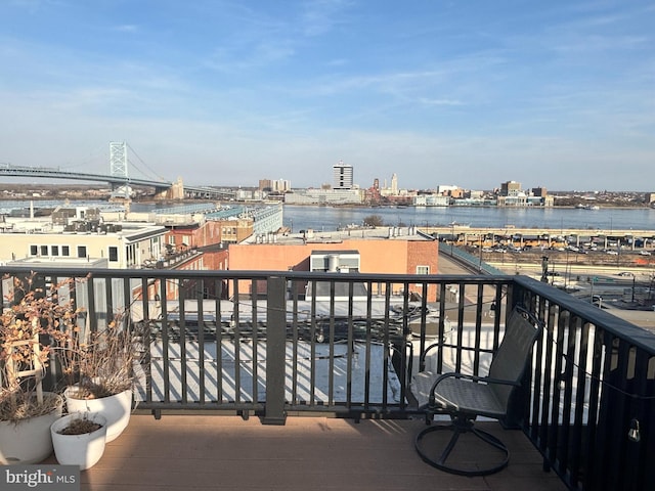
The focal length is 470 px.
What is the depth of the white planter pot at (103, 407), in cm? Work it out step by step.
Edges: (65, 403), (132, 403)
Actual span ≈ 28.1 cm
Apparent span = 132 - 65 = 67 px
Distance = focal length · actual span / apparent span = 470 · 28.1 / 67 = 197.1 cm
